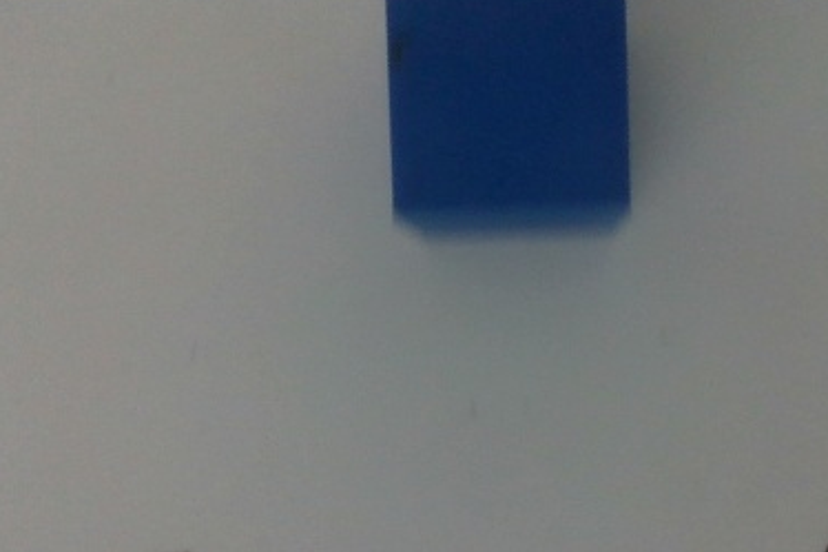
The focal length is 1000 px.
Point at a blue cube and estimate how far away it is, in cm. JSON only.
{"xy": [510, 96], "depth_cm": 21.3}
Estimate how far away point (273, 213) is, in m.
0.267
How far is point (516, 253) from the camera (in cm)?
26.3
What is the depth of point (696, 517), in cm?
26.0
